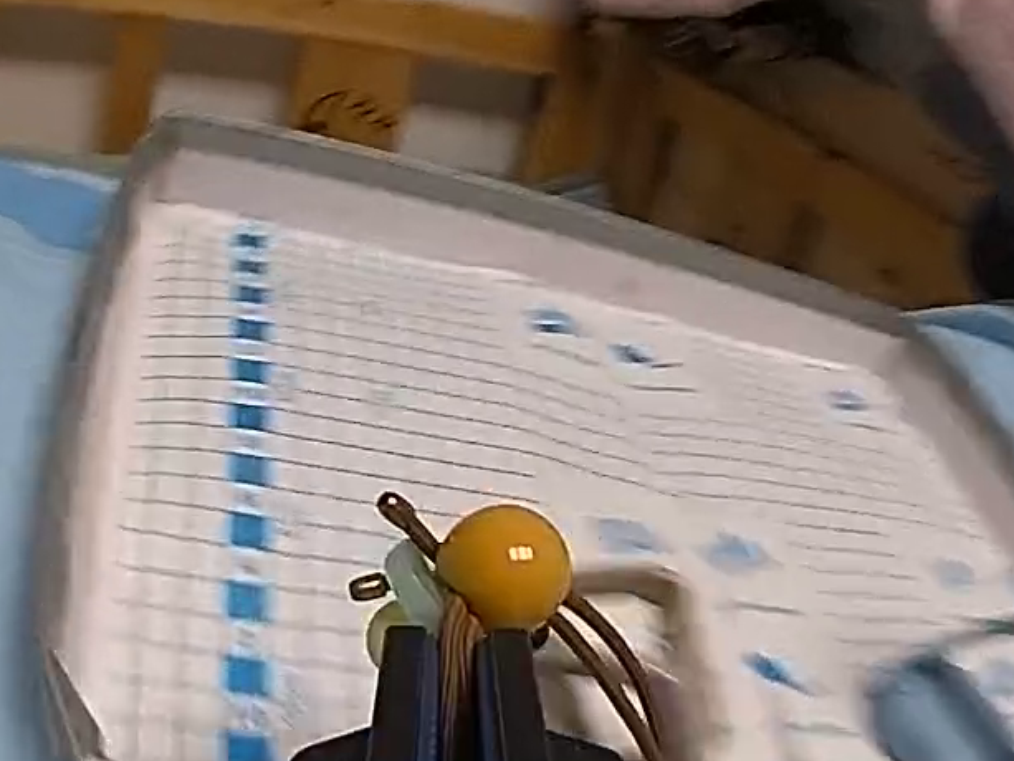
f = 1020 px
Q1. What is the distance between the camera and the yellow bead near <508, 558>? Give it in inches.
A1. 5.3 in.

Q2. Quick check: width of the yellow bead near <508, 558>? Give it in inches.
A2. 0.7 in.

